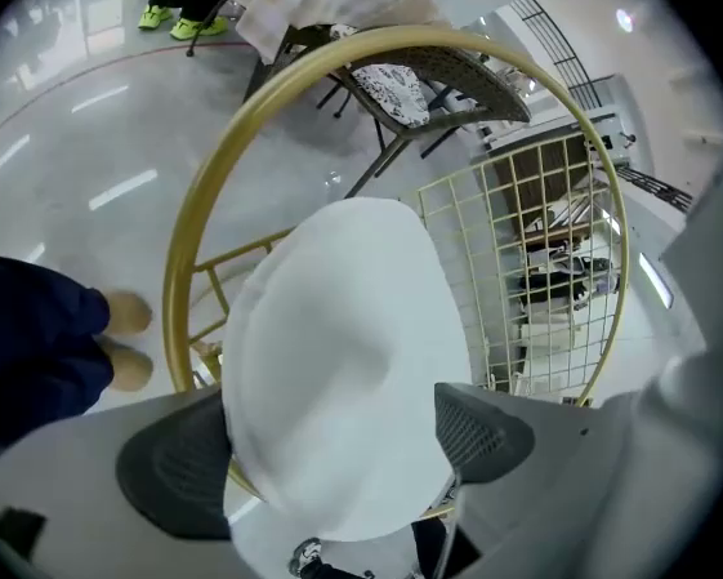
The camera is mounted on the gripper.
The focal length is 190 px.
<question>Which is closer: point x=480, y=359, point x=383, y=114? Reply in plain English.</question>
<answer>Depth-wise, of point x=480, y=359 and point x=383, y=114, the nearer is point x=383, y=114.</answer>
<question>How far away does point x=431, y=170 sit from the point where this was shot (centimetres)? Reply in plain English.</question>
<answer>The distance from the camera to point x=431, y=170 is 122.2 centimeters.</answer>
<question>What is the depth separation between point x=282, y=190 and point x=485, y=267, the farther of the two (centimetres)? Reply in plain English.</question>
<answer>From the camera, point x=485, y=267 is more distant than point x=282, y=190 by 113.0 centimeters.</answer>
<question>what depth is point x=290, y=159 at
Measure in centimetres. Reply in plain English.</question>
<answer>The depth of point x=290, y=159 is 56.5 centimeters.</answer>
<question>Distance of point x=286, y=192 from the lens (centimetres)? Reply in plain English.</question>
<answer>From the viewpoint of this photo, point x=286, y=192 is 55.3 centimeters away.</answer>
